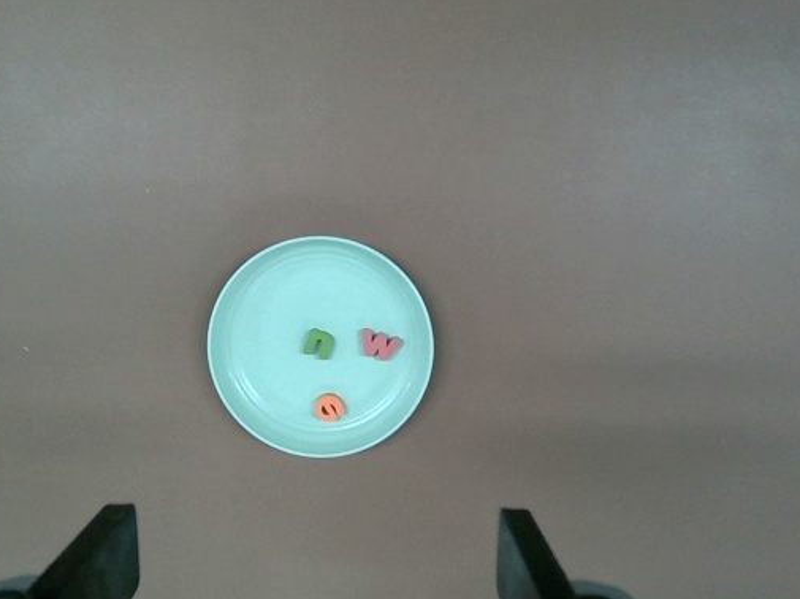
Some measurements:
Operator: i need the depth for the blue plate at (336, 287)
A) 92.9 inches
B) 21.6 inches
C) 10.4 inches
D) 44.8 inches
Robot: B)
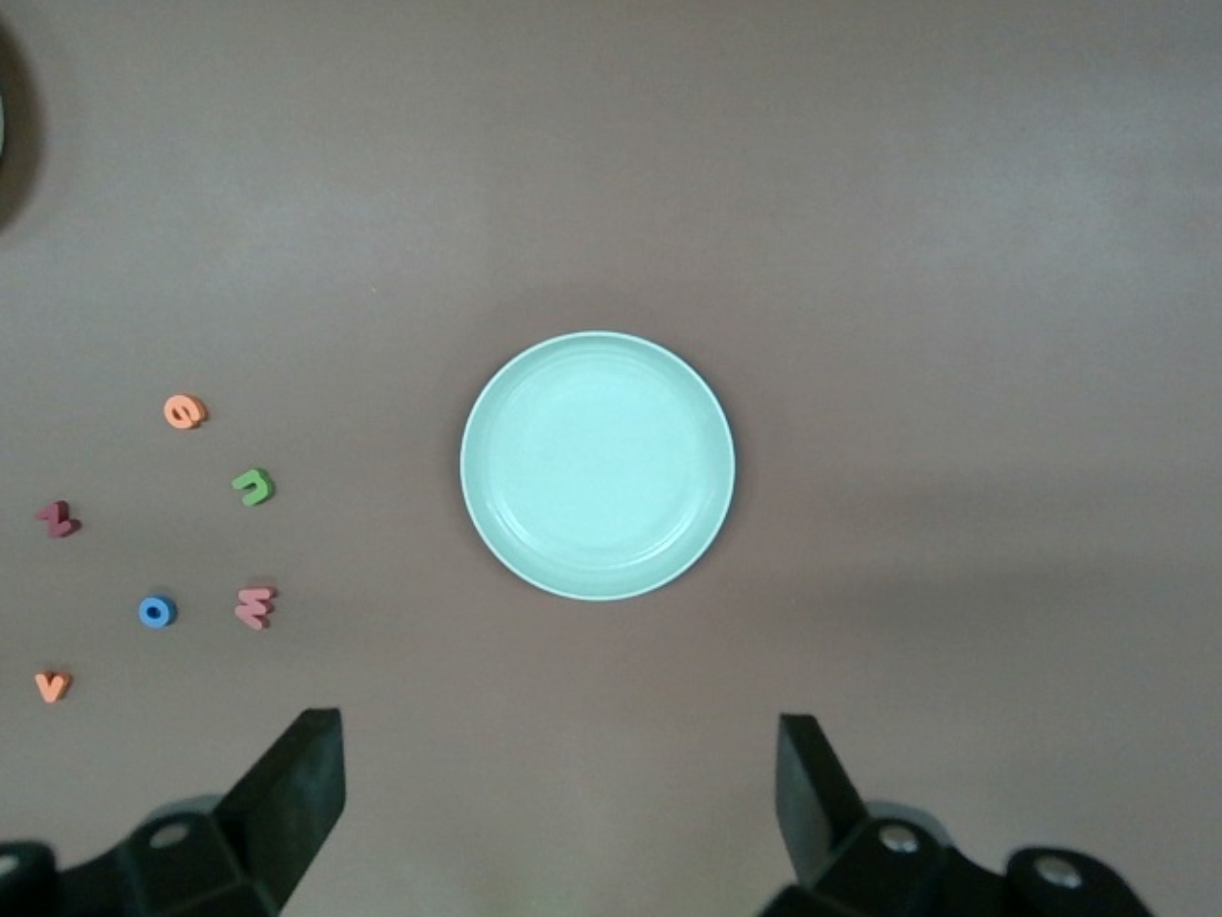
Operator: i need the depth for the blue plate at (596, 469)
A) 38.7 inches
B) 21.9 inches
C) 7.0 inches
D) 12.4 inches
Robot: B)
